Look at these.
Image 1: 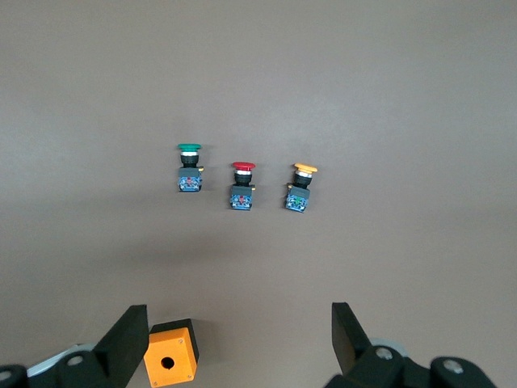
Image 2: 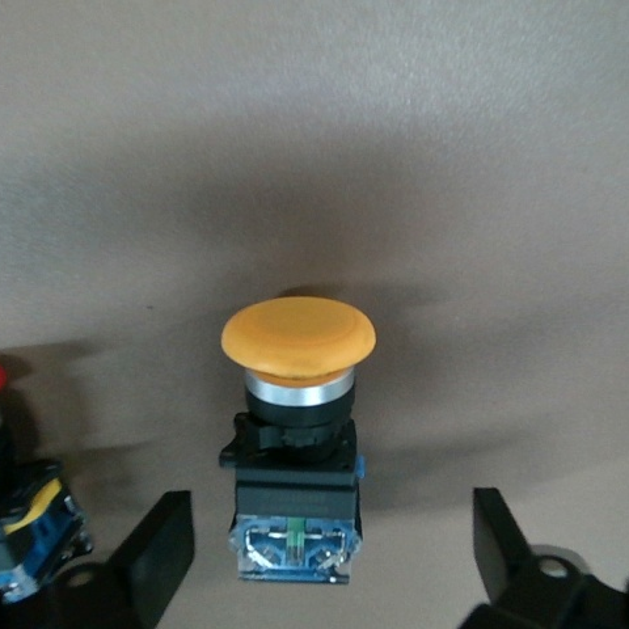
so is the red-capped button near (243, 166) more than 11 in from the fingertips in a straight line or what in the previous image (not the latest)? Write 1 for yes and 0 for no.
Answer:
1
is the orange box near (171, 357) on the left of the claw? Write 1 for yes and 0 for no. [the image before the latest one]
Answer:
1
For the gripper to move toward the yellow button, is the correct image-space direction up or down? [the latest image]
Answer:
up
